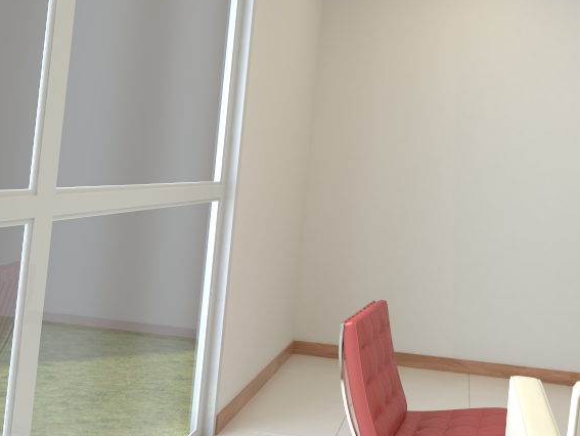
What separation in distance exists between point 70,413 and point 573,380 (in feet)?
14.1

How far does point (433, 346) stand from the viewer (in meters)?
6.59

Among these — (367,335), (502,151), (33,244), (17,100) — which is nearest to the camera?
(17,100)

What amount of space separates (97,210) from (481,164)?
13.0 ft

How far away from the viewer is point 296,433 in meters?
4.88

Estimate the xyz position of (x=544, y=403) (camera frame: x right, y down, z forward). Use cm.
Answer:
(78, 57, 282)

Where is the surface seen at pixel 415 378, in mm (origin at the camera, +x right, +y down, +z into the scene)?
(864, 1087, 6302)

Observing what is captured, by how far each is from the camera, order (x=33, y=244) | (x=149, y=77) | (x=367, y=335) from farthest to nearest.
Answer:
(x=367, y=335) → (x=149, y=77) → (x=33, y=244)

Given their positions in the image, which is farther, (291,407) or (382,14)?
(382,14)

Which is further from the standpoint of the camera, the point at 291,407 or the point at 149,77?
the point at 291,407

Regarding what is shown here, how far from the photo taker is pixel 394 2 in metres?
6.51

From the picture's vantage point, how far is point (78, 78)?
2825mm

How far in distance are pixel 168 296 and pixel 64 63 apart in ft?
4.93

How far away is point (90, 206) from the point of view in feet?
9.88

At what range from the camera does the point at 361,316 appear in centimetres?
372

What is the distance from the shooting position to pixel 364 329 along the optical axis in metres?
3.67

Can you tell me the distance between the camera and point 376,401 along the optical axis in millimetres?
3656

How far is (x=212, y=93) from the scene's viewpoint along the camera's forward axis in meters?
4.26

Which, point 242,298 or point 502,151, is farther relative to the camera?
point 502,151

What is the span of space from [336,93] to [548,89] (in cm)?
155

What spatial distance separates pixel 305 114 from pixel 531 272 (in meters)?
1.97

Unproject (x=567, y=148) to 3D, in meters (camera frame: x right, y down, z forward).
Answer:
(1.98, -0.49, 6.34)

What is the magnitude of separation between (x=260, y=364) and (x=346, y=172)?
1.65 metres
